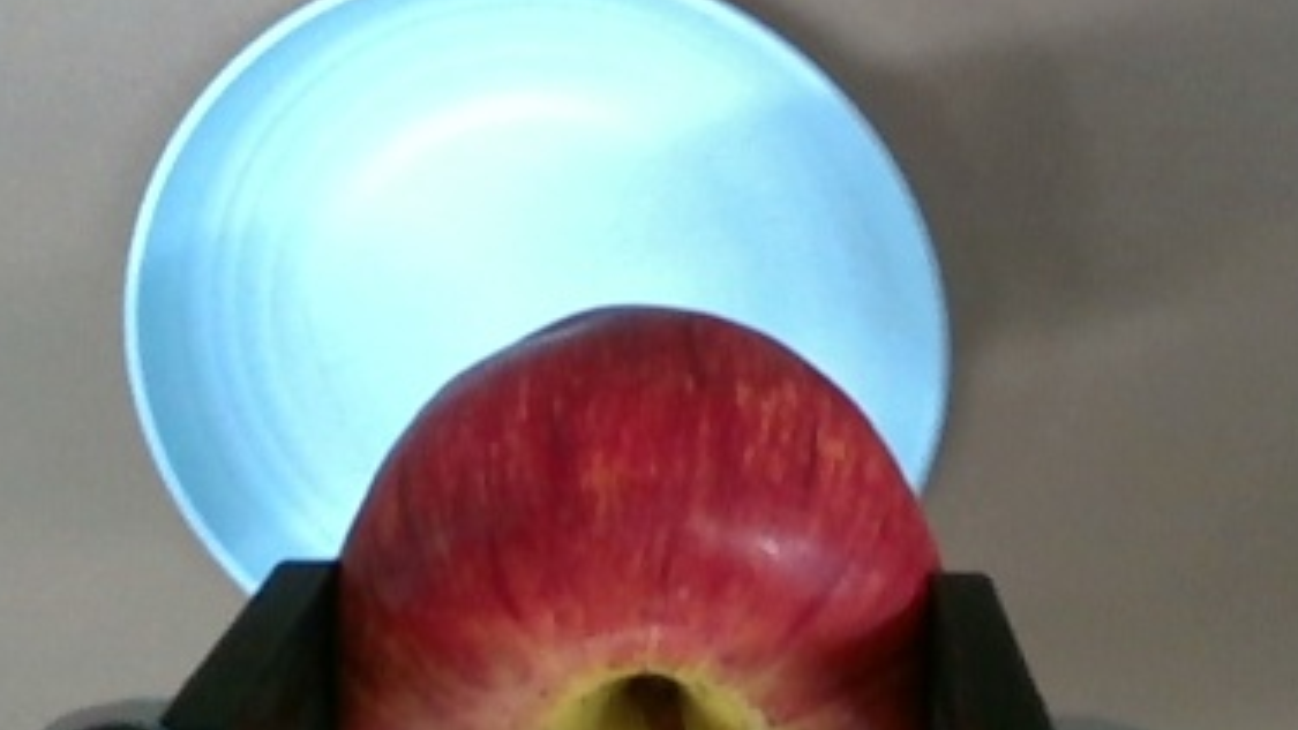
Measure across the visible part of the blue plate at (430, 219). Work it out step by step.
Real size ≈ 19.3 cm
Edge pixels: (128, 305), (908, 189)
Size in the image = √((908 − 128)² + (305 − 189)²) = 789 px
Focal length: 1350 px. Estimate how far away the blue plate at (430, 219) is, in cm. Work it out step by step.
Depth = focal length × real size / size in the image = 1350 × 19.3 / 789 = 33.0 cm
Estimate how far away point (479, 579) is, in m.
0.136
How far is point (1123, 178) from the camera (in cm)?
33.7
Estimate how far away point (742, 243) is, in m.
0.335
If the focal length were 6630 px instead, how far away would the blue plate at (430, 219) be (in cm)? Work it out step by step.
Depth = focal length × real size / size in the image = 6630 × 19.3 / 789 = 162.2 cm
